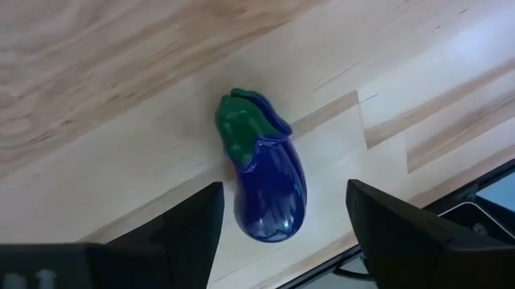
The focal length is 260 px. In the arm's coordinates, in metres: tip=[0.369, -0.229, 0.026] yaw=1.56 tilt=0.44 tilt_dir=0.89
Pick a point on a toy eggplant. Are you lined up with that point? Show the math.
Toy eggplant: pixel (265, 181)
Spot straight below the gripper: (283, 191)
Gap right in the image: about -0.007 m
Gap up in the image: about 0.007 m
Image right, in the arm's axes = (cos(yaw), sin(yaw)) = (cos(1.56), sin(1.56)) = (0.011, 1.000)
Image up, in the arm's axes = (-sin(yaw), cos(yaw)) = (-1.000, 0.011)
Move = gap right * image right + gap up * image up = -0.007 * (0.011, 1.000) + 0.007 * (-1.000, 0.011) = (-0.007, -0.007) m
Target = tip + move = (0.369, -0.229) + (-0.007, -0.007) = (0.362, -0.236) m
Length of the move = sqrt((-0.007)^2 + (-0.007)^2) = 0.010 m
Lined up (within 0.02 m)? 0.010 < 0.02, so yes
